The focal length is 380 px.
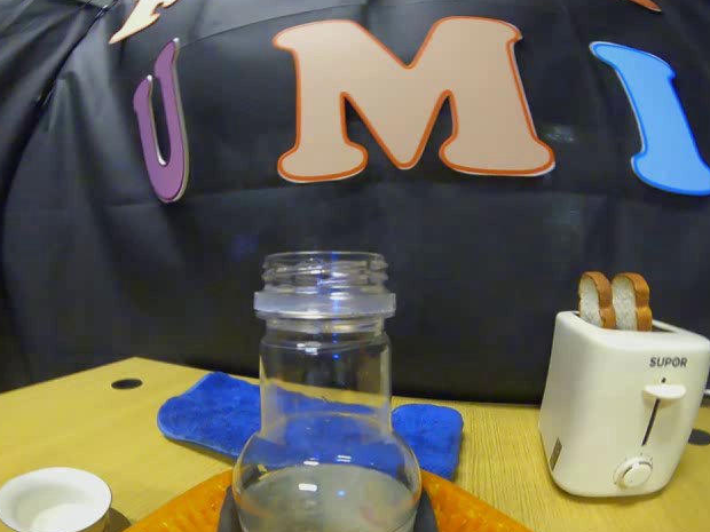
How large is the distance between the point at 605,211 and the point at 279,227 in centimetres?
48.1

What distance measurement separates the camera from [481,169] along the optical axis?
1.522 ft

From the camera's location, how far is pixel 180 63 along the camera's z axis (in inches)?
22.14

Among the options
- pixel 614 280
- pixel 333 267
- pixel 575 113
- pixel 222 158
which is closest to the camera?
pixel 333 267

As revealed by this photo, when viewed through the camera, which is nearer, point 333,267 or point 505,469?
point 333,267

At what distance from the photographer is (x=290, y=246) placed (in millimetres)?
543

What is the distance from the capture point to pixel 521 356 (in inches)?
18.38

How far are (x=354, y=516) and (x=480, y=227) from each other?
451 millimetres

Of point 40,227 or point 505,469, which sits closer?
point 505,469

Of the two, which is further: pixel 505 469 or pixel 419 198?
pixel 419 198

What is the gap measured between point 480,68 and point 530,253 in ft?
1.056

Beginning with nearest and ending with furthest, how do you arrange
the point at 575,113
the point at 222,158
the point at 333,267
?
the point at 333,267 → the point at 575,113 → the point at 222,158

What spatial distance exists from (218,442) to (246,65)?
652mm

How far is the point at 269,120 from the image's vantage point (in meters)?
0.531

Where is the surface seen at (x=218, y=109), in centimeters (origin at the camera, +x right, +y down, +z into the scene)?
(-22.8, -31.9, 55.1)

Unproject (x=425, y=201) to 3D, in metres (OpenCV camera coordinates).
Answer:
(0.097, -0.101, 0.488)

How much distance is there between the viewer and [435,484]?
0.110 meters

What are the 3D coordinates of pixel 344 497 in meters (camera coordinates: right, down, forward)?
(-0.002, 0.071, 0.080)

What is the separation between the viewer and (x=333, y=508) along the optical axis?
78 millimetres

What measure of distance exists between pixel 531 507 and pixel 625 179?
49.0 cm

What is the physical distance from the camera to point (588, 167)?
42.6 centimetres

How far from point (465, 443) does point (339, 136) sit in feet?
1.635

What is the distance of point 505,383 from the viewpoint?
478mm
